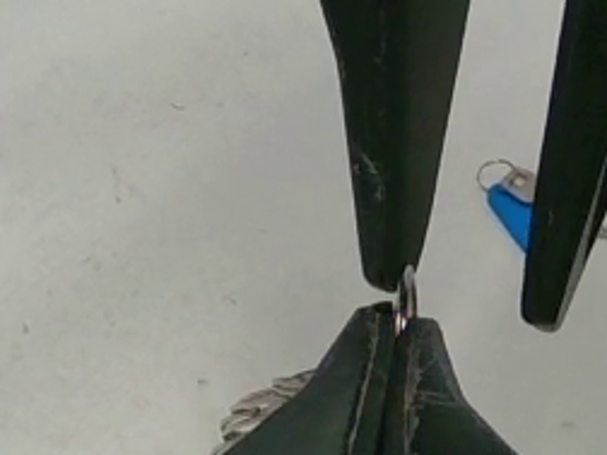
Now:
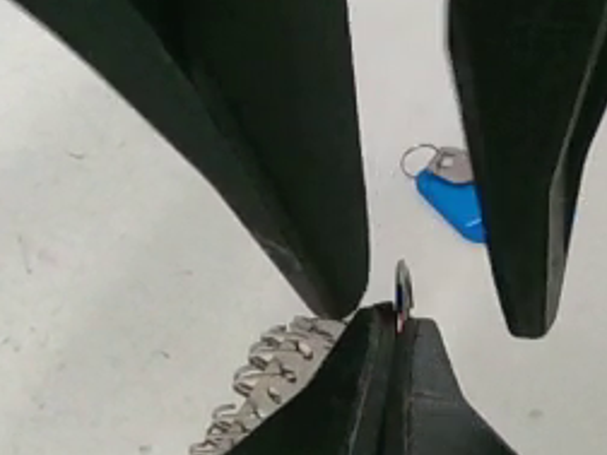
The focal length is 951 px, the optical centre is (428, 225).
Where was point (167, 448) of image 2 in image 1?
[222, 385]
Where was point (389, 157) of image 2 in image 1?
[467, 165]
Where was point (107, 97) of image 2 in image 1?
[212, 60]
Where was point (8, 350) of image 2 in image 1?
[89, 267]
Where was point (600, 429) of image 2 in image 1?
out of view
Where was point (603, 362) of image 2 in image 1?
out of view
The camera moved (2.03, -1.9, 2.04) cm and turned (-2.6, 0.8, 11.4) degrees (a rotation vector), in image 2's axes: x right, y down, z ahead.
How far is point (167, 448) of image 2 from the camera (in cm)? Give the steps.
Match in image 1: (222, 385)
Lens distortion: small
With the camera's turn undone = (222, 385) rotated by (2.6, -0.8, -11.4) degrees = (241, 380)
Parallax in x = 241 − 167 = 74 px
Pixels from centre = 241 − 428 = -187 px
Depth = (focal length × move right − pixels from centre × move ahead) ÷ parallax = (951 × 2.03 − (-187) × 2.04) ÷ 74 = (1930.53 − (-381.48)) ÷ 74 = 2312.01 ÷ 74 = 31.2 cm
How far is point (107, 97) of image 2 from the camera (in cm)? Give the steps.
Match in image 1: (212, 60)
Lens distortion: small
With the camera's turn undone = (212, 60) rotated by (2.6, -0.8, -11.4) degrees = (163, 63)
Parallax in x = 163 − 107 = 56 px
Pixels from centre = 163 − 428 = -265 px
Depth = (focal length × move right − pixels from centre × move ahead) ÷ parallax = (951 × 2.03 − (-265) × 2.04) ÷ 56 = (1930.53 − (-540.6)) ÷ 56 = 2471.13 ÷ 56 = 44.1 cm
